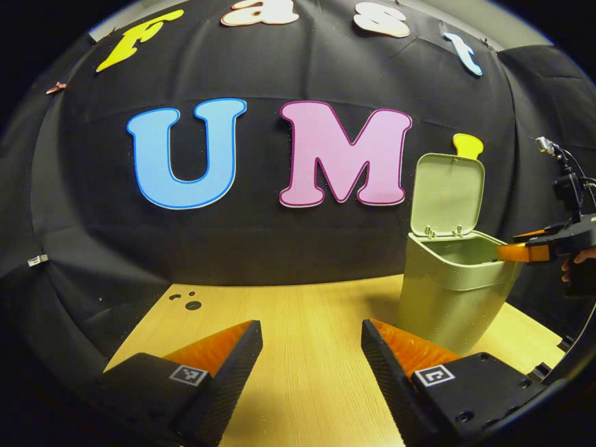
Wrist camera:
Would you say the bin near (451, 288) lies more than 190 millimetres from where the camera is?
yes
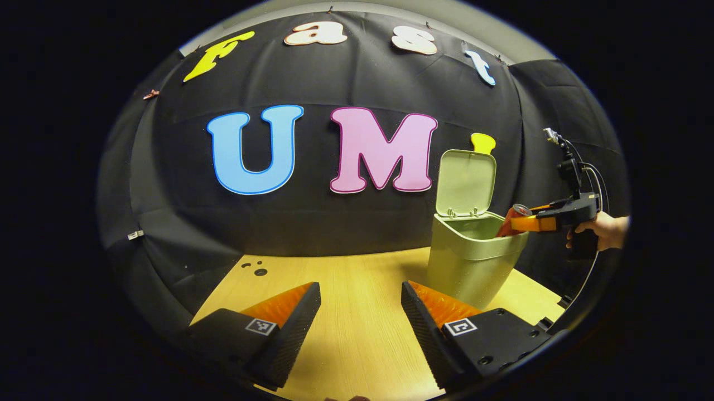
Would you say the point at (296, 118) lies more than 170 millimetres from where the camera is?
yes
